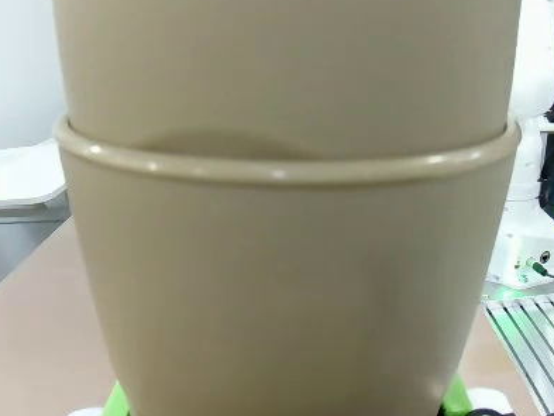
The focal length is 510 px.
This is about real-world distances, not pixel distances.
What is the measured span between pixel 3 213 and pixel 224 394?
1.219m

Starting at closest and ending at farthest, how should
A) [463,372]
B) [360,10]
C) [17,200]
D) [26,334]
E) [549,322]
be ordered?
[360,10]
[463,372]
[26,334]
[549,322]
[17,200]

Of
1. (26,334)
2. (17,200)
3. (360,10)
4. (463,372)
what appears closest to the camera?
(360,10)

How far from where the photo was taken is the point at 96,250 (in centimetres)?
7.1

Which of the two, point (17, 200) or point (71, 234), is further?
point (17, 200)

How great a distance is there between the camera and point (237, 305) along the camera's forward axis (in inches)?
2.60

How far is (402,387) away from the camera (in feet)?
0.258

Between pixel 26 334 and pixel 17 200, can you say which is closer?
pixel 26 334

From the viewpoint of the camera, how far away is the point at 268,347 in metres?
0.069

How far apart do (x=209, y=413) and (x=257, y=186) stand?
0.138 ft

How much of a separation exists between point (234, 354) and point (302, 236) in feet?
0.072

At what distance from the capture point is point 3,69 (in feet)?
6.985

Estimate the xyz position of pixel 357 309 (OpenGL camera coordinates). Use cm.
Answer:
(1.1, -1.4, -6.7)

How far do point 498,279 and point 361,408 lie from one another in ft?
2.755

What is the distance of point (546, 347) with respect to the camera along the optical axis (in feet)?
2.137

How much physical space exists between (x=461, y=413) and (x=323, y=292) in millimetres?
59

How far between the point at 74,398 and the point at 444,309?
1.370ft

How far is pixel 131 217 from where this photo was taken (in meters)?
0.064

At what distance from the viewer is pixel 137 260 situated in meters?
0.066

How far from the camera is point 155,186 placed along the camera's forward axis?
0.060 m

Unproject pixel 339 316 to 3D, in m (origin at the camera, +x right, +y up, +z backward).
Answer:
(0.008, -0.015, -0.067)

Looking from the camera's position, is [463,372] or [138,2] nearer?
[138,2]

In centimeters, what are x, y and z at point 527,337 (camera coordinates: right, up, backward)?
(37.5, -19.1, -68.0)
